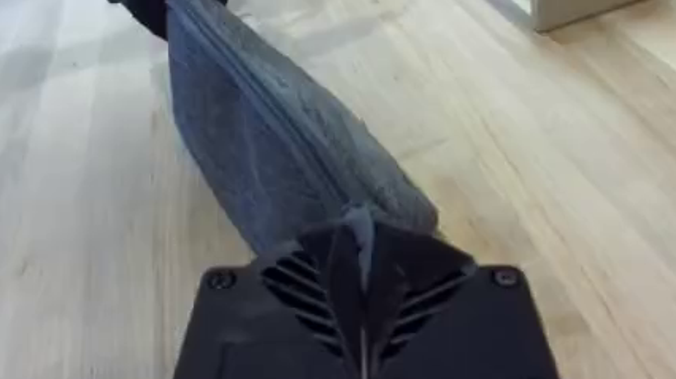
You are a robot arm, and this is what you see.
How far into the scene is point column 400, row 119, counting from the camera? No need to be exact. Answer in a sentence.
The camera is separated from point column 400, row 119 by 36 centimeters.
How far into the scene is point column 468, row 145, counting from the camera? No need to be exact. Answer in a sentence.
The camera is separated from point column 468, row 145 by 33 centimeters.
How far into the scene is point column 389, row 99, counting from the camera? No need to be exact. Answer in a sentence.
The camera is separated from point column 389, row 99 by 38 centimeters.
